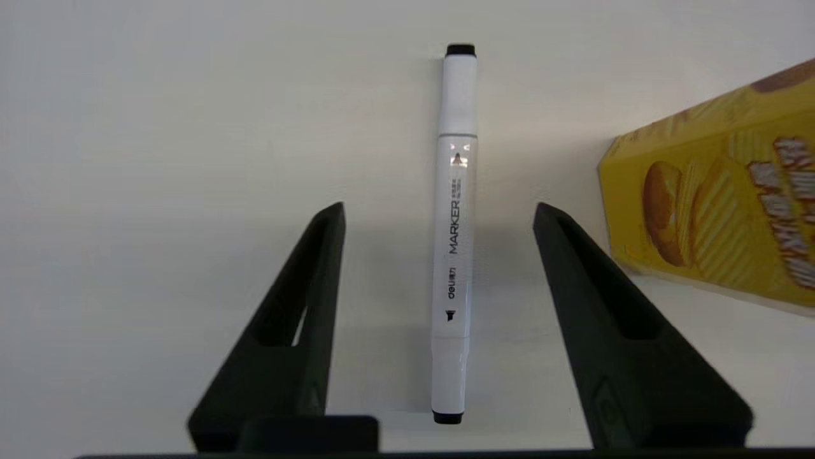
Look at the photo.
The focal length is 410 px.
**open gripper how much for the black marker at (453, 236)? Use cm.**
Approximately 1.6 centimetres

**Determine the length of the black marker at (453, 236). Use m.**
Approximately 0.163 metres

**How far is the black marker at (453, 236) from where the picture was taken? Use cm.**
Approximately 17.1 centimetres

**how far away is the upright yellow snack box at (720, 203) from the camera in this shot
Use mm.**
Approximately 106 millimetres

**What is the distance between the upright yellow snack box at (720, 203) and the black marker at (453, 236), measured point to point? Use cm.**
Approximately 9.1 centimetres

